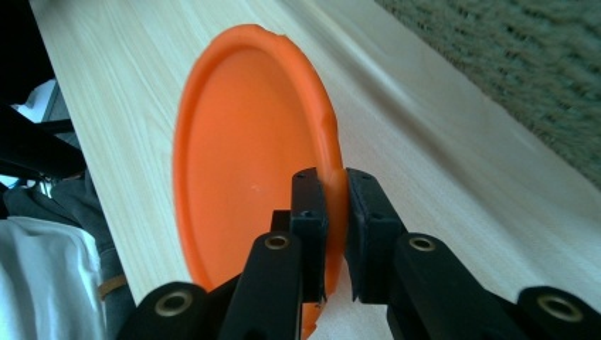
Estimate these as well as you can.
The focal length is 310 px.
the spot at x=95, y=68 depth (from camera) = 0.29m
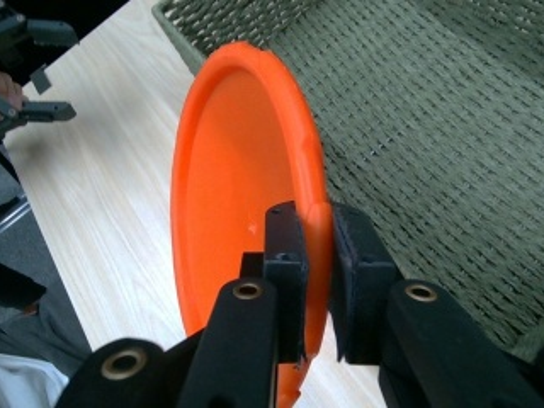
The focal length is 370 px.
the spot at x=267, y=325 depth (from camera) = 0.06m
